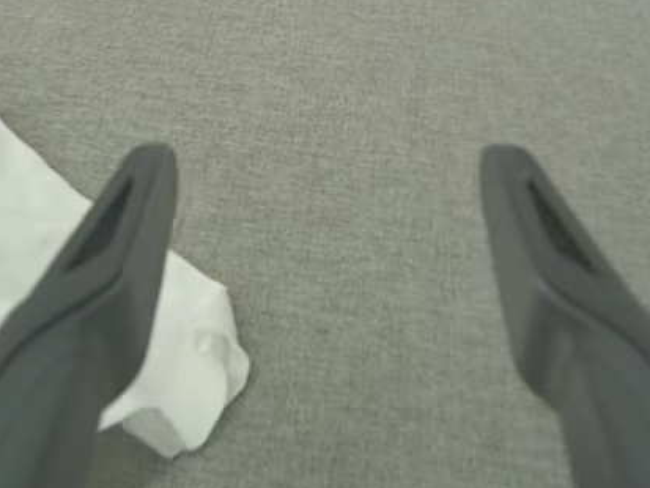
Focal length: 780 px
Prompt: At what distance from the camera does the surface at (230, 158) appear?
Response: 24.5 centimetres

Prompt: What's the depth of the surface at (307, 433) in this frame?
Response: 20.2 centimetres

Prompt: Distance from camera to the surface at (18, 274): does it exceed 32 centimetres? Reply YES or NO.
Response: NO

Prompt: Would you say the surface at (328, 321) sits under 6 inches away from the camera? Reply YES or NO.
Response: NO

